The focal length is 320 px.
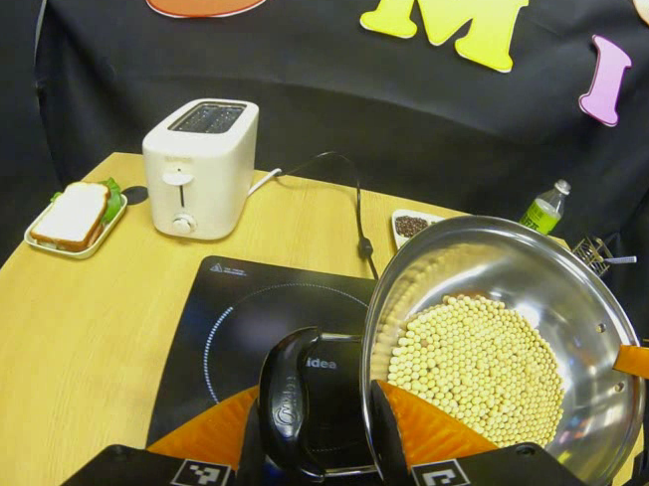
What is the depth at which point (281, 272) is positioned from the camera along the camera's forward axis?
35.3cm

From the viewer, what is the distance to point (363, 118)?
0.617 metres

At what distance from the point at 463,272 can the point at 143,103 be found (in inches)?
26.64

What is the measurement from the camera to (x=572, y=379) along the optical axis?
191 mm

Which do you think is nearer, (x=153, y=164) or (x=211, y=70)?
(x=153, y=164)

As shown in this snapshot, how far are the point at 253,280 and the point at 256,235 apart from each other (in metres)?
0.131

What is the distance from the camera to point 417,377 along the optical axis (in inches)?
6.91

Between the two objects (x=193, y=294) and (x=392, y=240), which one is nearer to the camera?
(x=193, y=294)

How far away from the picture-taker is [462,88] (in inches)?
22.15

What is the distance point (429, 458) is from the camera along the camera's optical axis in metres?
0.070

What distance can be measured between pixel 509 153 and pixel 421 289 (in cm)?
63.7

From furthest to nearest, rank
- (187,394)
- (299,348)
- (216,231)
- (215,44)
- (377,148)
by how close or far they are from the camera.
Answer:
(377,148) → (215,44) → (216,231) → (187,394) → (299,348)

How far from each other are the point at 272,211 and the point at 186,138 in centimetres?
20.5

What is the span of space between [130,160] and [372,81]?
1.698ft

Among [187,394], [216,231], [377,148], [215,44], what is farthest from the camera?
[377,148]

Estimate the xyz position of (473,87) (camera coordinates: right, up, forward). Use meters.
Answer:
(0.318, 0.384, 0.557)

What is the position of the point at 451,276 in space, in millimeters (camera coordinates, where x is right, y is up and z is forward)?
(96, -29, 226)

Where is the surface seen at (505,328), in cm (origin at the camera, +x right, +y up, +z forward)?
(14.4, -7.7, 21.6)

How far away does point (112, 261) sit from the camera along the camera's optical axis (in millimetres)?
343

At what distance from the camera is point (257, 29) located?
0.452 m

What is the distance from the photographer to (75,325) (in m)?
0.260

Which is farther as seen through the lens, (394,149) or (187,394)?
(394,149)

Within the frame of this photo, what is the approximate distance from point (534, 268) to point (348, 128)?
1.700 feet
